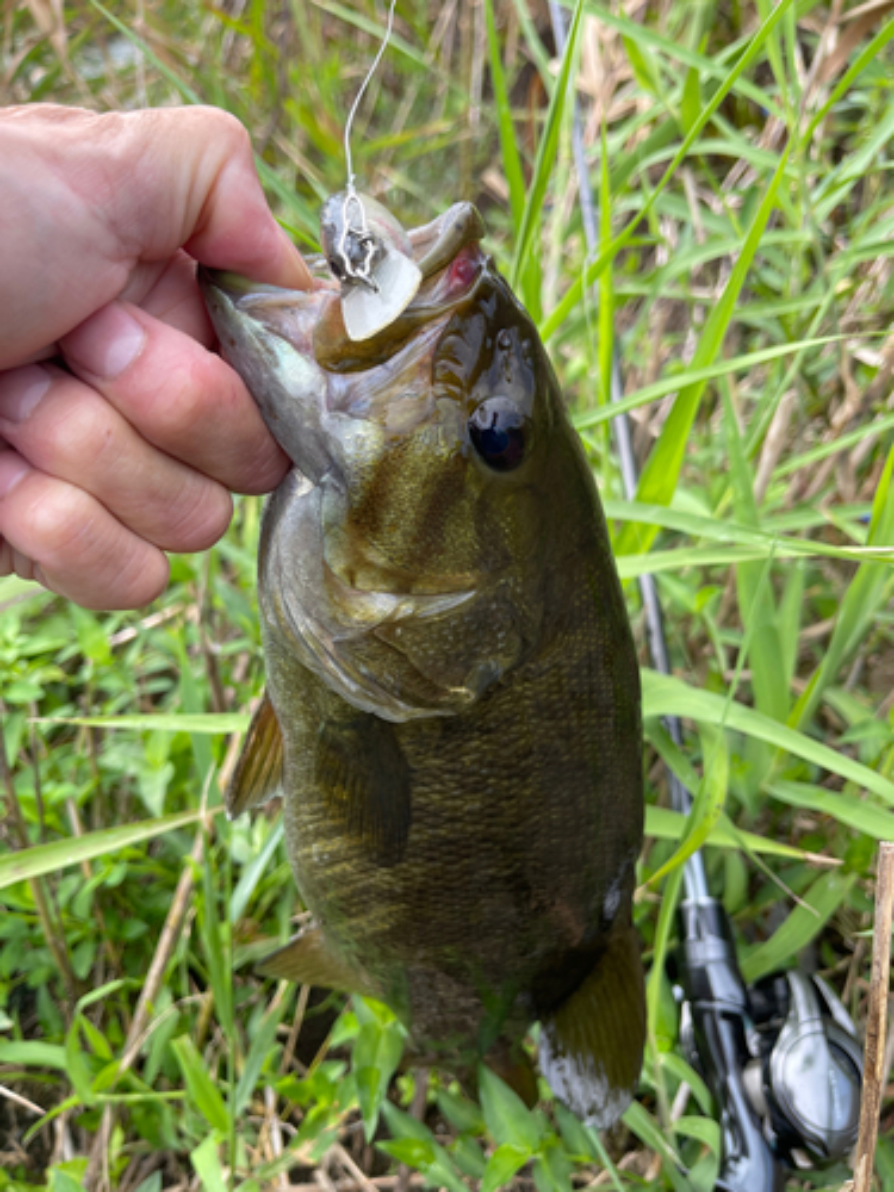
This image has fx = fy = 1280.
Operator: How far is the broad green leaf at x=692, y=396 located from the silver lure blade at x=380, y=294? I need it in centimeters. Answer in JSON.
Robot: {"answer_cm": 17.0}
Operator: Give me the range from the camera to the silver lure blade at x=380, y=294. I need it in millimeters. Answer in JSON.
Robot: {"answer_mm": 323}
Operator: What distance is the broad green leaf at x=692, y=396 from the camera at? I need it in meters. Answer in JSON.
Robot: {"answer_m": 0.456}
